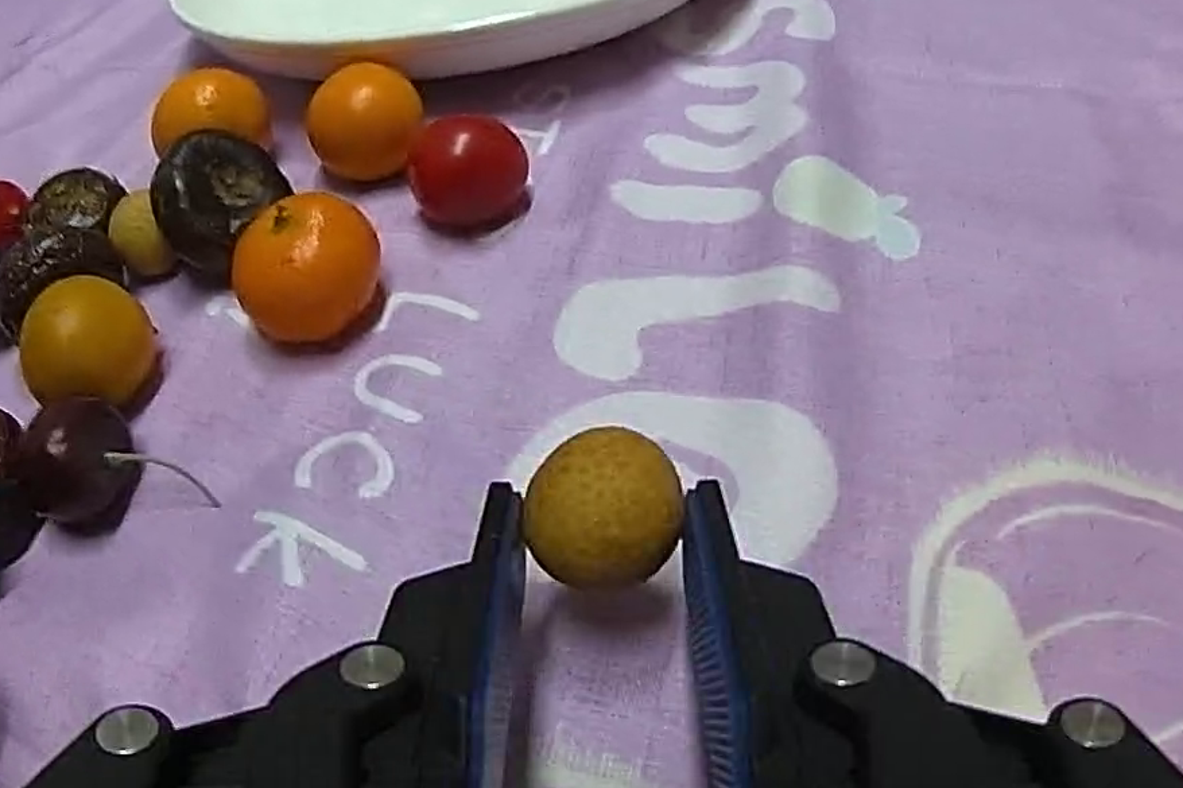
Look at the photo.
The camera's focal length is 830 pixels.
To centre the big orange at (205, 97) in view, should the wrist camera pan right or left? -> left
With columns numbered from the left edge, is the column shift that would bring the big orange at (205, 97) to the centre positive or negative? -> positive
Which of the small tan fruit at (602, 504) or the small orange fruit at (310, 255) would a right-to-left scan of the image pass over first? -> the small tan fruit
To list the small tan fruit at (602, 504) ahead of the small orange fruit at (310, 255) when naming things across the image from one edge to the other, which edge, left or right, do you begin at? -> right
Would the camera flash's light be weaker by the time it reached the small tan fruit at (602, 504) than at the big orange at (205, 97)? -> no
